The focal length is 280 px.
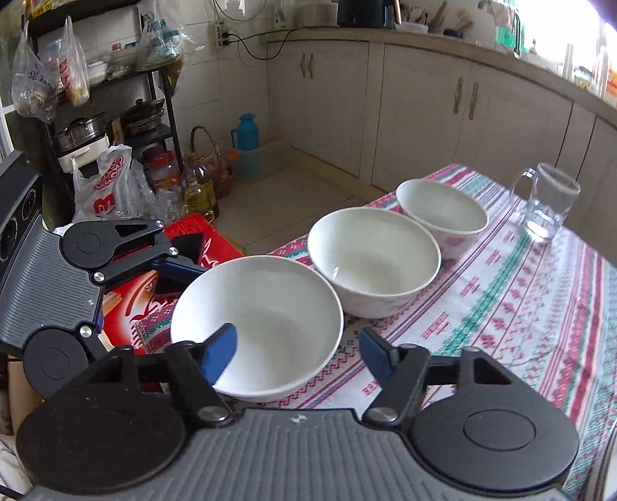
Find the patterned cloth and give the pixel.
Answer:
(521, 293)

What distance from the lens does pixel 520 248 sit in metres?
0.301

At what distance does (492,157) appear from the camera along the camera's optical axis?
0.772 m

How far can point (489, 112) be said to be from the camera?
0.697 m

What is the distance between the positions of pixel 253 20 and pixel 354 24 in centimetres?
68.5

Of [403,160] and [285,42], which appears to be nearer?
[403,160]

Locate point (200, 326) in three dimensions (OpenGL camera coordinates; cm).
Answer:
(-6.5, -4.1, -18.0)

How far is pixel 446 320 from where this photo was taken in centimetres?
23.1

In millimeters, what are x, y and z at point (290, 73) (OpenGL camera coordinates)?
(-45, 1061, -1335)

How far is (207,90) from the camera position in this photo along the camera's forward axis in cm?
132.4

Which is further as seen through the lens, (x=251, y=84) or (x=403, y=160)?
(x=251, y=84)

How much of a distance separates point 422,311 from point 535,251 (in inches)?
9.11

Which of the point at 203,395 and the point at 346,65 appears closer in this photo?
the point at 203,395

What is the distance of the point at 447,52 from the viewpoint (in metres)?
0.665

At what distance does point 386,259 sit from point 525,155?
0.843 meters

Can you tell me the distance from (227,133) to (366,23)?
1008mm

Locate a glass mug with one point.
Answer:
[546, 206]

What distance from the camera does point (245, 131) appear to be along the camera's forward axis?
1.433 metres

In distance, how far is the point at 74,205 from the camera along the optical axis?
89.4 cm
